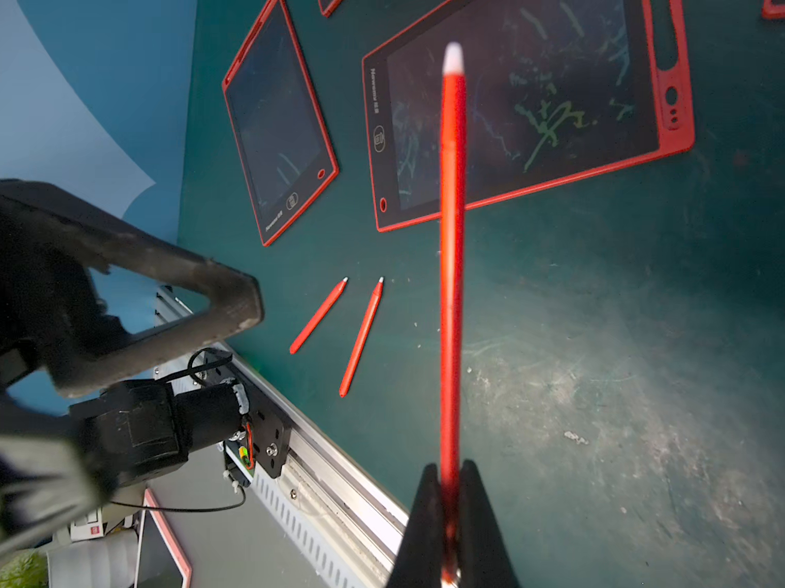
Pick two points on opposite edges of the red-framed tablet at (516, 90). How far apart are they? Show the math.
Real span ≈ 22.6 cm
Endpoints: (367, 128), (686, 47)
Span in pixels = √((686 - 367)² + (128 - 47)²) = 329 px
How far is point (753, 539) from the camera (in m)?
0.167
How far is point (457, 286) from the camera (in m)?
0.075
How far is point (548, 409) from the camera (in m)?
0.221
